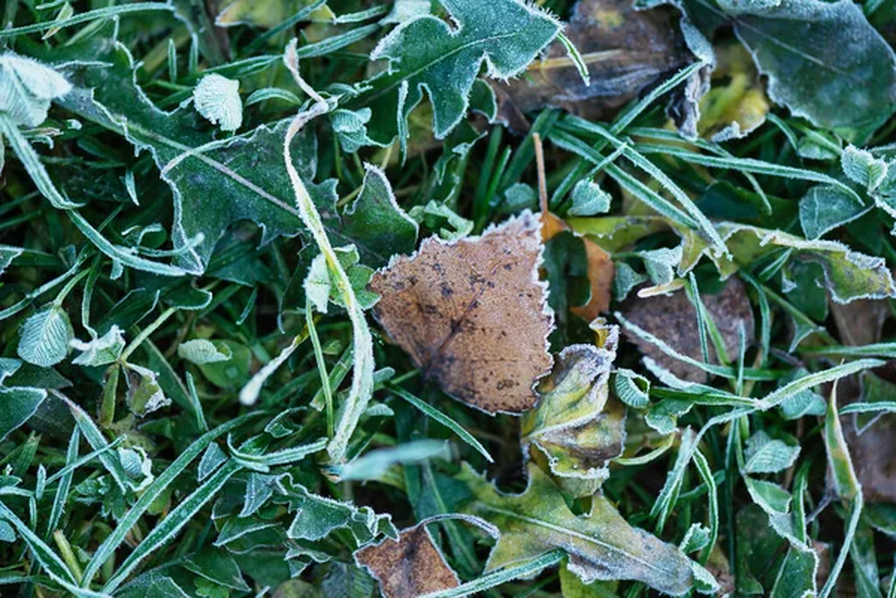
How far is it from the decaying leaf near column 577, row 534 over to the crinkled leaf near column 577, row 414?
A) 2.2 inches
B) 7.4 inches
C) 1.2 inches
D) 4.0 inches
C
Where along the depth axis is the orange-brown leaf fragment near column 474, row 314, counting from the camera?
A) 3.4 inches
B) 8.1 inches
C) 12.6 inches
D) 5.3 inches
C
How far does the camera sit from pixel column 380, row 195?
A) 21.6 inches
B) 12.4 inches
B
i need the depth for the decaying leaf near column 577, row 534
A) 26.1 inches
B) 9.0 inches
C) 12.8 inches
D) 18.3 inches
C
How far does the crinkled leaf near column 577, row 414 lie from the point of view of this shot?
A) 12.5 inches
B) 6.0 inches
A
